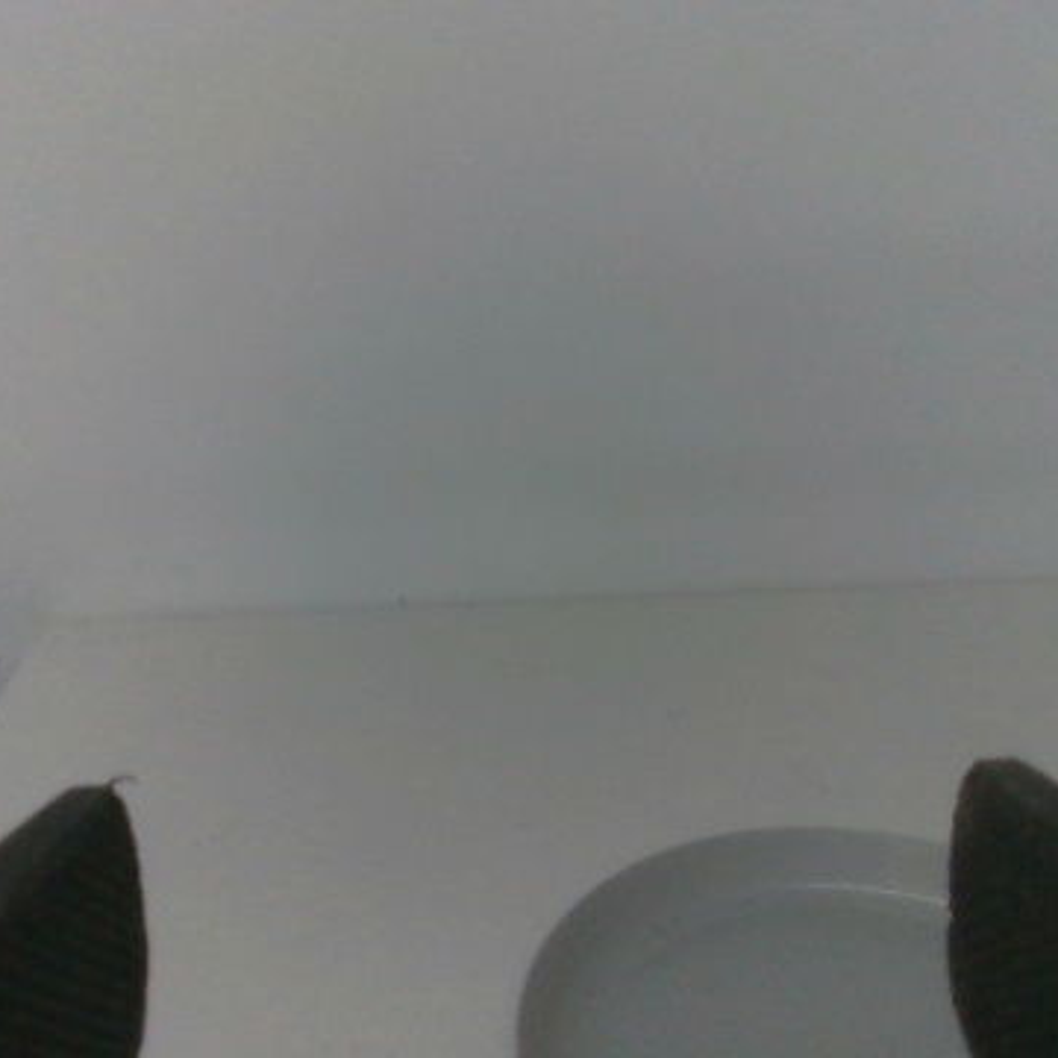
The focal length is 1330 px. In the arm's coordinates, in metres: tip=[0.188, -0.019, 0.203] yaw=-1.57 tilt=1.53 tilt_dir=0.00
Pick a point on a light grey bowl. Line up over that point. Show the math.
Light grey bowl: at (753, 950)
Spot straight below the gripper: below the picture
Gap right in the picture: about 0.075 m
Gap up in the picture: about 0.229 m
Picture right, in the arm's axes = (cos(yaw), sin(yaw)) = (cos(-1.57), sin(-1.57)) = (0.001, -1.000)
Picture up, in the arm's axes = (-sin(yaw), cos(yaw)) = (1.000, 0.001)
Move = gap right * picture right + gap up * picture up = 0.075 * (0.001, -1.000) + 0.229 * (1.000, 0.001) = (0.229, -0.075) m
Goal = tip + move = (0.188, -0.019) + (0.229, -0.075) = (0.417, -0.094) m
Distance to move = sqrt(0.229^2 + (-0.075)^2) = 0.241 m
Lined up already (within 0.02 m)? 0.241 >= 0.02, so no
